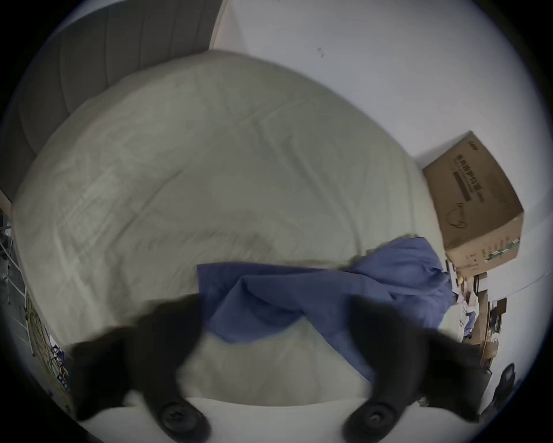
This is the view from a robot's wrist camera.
1. I'd like to know which is nearer the camera: the point at [239, 313] or the point at [210, 181]. Reply in plain English.
Comparing the point at [239, 313] and the point at [210, 181], the smaller distance from the camera belongs to the point at [239, 313].
2. Measure how much further back the point at [157, 145] is relative to the point at [235, 343]. Measure in inches. Round it. Reply in plain English.
The point at [157, 145] sits deeper in the scene than the point at [235, 343], by 2 in.
3. What distance separates the point at [204, 118] from the point at [235, 343]? Measure in inches. Round it. Reply in plain English.
From the point at [204, 118] to the point at [235, 343] it is 13 in.
4. Which sits closer to the camera, the point at [316, 226] or the point at [381, 125], in this frame? Reply in plain English.
Looking at the point at [316, 226] and the point at [381, 125], the camera sits closer to the point at [316, 226].
5. Given 4.5 in, is the point at [204, 118] nearer the camera than that?
no
6. I'd like to know the distance between the point at [210, 181] and the point at [381, 125]. Measure in inches. Round it. Reply in plain English.
distance from the point at [210, 181] to the point at [381, 125] is roughly 37 in
